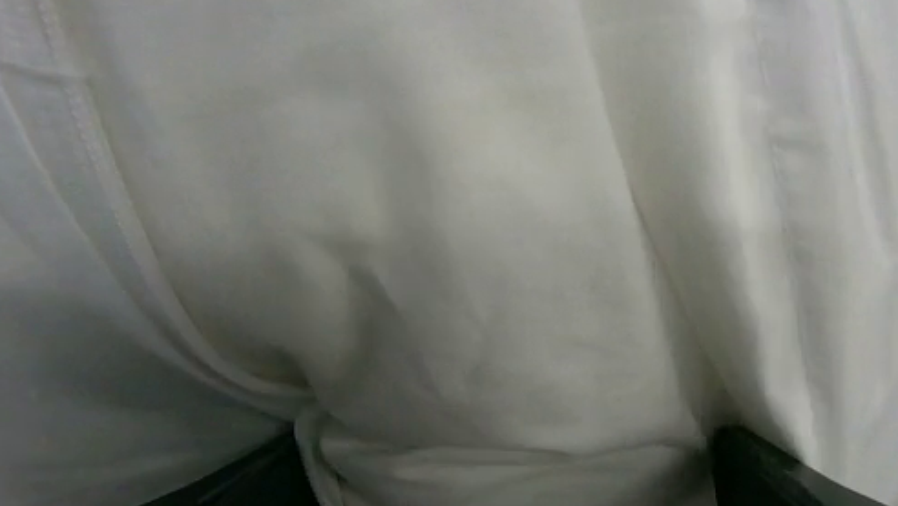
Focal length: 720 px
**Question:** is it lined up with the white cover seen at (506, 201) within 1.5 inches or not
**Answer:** No

